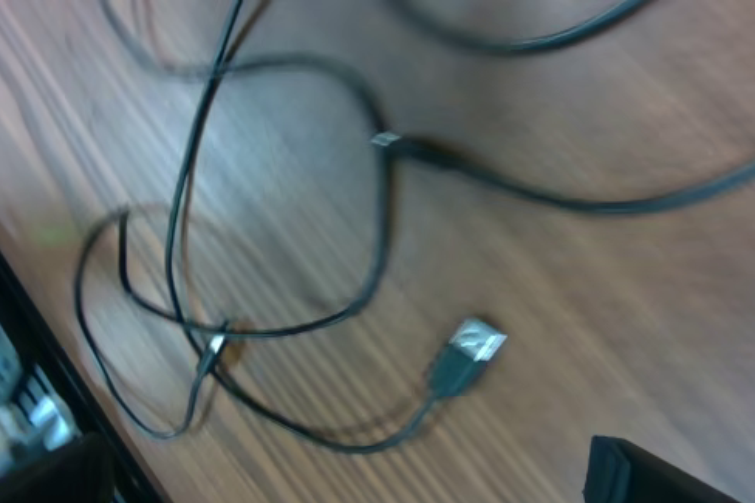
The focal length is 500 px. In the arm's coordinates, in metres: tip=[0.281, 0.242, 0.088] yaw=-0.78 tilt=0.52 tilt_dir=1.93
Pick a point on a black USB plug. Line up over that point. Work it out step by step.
Black USB plug: at (466, 355)
Spot straight below the gripper: (486, 321)
Gap right in the image ≈ -0.006 m
Gap up in the image ≈ -0.013 m
Image right, in the arm's axes = (cos(yaw), sin(yaw)) = (cos(-0.78), sin(-0.78)) = (0.711, -0.703)
Image up, in the arm's axes = (-sin(yaw), cos(yaw)) = (0.703, 0.711)
Move = gap right · image right + gap up · image up = -0.006 · (0.711, -0.703) + (-0.013) · (0.703, 0.711) = (-0.013, -0.005) m
New position = tip + move = (0.281, 0.242) + (-0.013, -0.005) = (0.268, 0.237) m
Distance to move = √((-0.013)² + (-0.005)²) = 0.014 m
Lined up before the move (within 0.02 m)? 0.014 < 0.02, so yes
